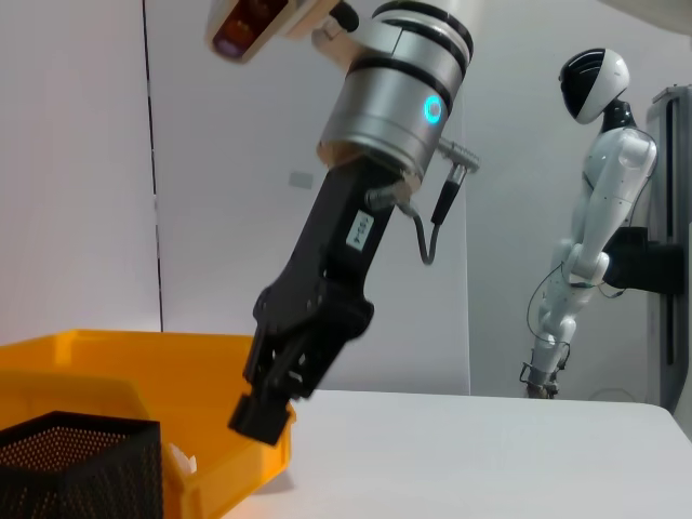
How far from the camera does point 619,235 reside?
6.349 feet

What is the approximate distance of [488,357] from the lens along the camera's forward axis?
8.423 ft

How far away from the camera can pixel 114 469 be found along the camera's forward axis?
308 millimetres

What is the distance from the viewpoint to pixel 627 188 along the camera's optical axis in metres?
1.732

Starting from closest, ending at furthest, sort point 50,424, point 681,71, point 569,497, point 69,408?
point 50,424, point 69,408, point 569,497, point 681,71

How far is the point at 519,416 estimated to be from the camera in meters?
0.675

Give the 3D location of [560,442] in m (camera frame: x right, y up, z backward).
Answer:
(0.200, -0.163, -0.599)

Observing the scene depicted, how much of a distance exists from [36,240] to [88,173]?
0.114 metres

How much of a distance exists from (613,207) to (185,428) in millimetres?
1510

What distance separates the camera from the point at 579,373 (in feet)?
7.992

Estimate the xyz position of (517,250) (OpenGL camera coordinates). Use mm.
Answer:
(683, 46, -2522)

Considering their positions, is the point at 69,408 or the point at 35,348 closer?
the point at 69,408

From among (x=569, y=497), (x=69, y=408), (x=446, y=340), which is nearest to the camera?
(x=69, y=408)

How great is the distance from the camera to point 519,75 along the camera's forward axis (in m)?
2.471

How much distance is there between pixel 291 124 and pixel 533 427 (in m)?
0.455

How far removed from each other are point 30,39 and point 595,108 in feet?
5.358

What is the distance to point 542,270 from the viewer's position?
251.0 cm

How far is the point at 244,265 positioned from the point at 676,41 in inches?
84.29

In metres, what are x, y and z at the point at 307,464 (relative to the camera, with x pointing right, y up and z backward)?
(-0.026, -0.173, -0.565)

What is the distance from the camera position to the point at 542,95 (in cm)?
246.5

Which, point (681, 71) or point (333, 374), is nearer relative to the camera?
point (333, 374)

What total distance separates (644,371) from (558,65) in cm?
115.6

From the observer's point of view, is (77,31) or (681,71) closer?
(77,31)
